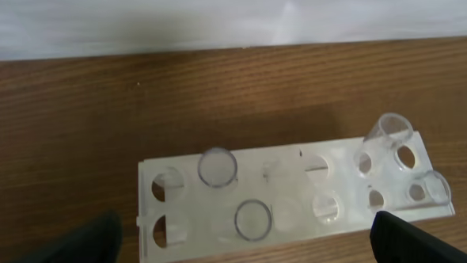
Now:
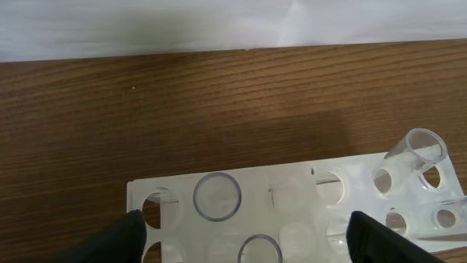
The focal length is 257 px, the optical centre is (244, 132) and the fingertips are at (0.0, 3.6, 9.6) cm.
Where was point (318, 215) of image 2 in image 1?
[305, 192]
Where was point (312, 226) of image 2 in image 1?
[300, 200]
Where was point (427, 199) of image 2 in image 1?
[400, 176]
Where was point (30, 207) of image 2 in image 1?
[46, 193]
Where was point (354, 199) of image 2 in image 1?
[337, 177]
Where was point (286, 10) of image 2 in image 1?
[280, 10]
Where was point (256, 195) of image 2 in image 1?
[251, 172]
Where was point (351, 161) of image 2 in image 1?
[335, 145]
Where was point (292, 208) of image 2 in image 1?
[283, 185]
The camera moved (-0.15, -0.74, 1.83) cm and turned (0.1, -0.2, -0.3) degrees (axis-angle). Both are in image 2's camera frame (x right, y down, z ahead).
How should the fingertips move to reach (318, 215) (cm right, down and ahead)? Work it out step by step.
Same point in image 1: (305, 192)
Lens distortion: small
Without the rotation = (305, 192) rotated by (-0.1, 0.2, 0.3) degrees = (306, 193)
Parallax in y = 193 - 215 = -22 px
Pixels from centre = 193 - 132 = 61 px
Depth = (focal length * move down - pixels from centre * move ahead) / parallax = (257 * (-0.74) - 61 * 1.83) / (-22) = (-190.18 - 111.63) / (-22) = -301.81 / (-22) = 13.7 cm
Right of the camera = (x - centre x) * depth / focal length = (318 - 244) * 13.7 / 257 = 3.9 cm
Down from the camera = (y - centre y) * depth / focal length = (215 - 132) * 13.7 / 257 = 4.4 cm
Offset = (right, down, depth) - fingertips = (3.9, 4.4, 13.7) - (0.0, 3.6, 9.6) = (3.9, 0.8, 4.1) cm
Is that point where the fingertips would close? no
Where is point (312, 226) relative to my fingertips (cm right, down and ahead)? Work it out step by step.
Same point in image 1: (300, 200)
Lens distortion: small
Without the rotation = (300, 200) rotated by (-0.1, 0.2, 0.3) degrees = (301, 201)
Parallax in y = 201 - 226 = -25 px
Pixels from centre = 201 - 132 = 69 px
Depth = (focal length * move down - pixels from centre * move ahead) / parallax = (257 * (-0.74) - 69 * 1.83) / (-25) = (-190.18 - 126.27) / (-25) = -316.45 / (-25) = 12.7 cm
Right of the camera = (x - centre x) * depth / focal length = (312 - 244) * 12.7 / 257 = 3.4 cm
Down from the camera = (y - centre y) * depth / focal length = (226 - 132) * 12.7 / 257 = 4.6 cm
Offset = (right, down, depth) - fingertips = (3.4, 4.6, 12.7) - (0.0, 3.6, 9.6) = (3.4, 1.0, 3.1) cm
Is that point where the fingertips would close? no
